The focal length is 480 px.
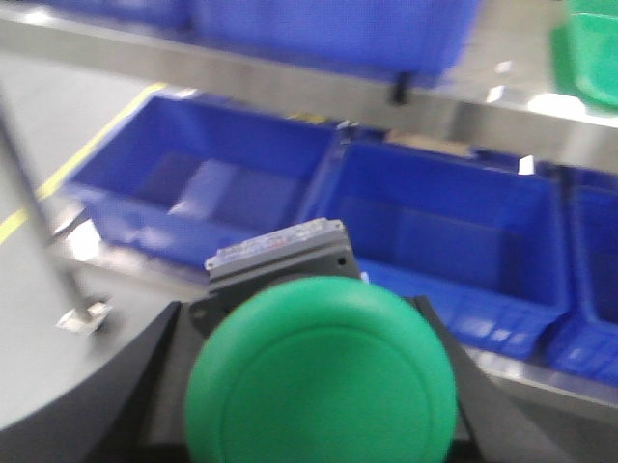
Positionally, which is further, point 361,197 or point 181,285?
point 361,197

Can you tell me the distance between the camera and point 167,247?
0.895m

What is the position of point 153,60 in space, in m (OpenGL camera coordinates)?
(-0.169, 0.181, -0.570)

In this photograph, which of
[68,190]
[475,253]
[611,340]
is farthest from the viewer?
[475,253]

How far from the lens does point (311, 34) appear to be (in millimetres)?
545

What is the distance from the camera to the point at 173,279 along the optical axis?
90.7cm

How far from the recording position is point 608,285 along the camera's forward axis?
2.868ft

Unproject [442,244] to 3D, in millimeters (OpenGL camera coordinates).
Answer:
(308, -69, -992)

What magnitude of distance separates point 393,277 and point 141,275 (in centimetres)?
48.0

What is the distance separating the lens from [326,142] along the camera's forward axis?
3.300 feet

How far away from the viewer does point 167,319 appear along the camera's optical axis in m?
0.110

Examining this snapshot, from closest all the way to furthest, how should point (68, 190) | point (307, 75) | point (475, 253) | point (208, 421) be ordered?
1. point (208, 421)
2. point (307, 75)
3. point (68, 190)
4. point (475, 253)

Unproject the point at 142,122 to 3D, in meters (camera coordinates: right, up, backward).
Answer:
(-0.325, 0.190, -1.021)

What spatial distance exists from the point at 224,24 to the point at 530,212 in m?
0.729

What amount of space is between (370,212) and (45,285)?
0.986 metres

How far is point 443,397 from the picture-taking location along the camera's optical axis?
0.076m

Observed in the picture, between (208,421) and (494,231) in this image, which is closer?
(208,421)

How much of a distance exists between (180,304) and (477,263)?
3.042 ft

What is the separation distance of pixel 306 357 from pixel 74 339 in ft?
4.608

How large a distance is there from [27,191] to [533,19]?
2.912 ft

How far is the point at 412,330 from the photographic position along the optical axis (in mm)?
80

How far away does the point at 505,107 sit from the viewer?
495mm

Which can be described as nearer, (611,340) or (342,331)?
(342,331)
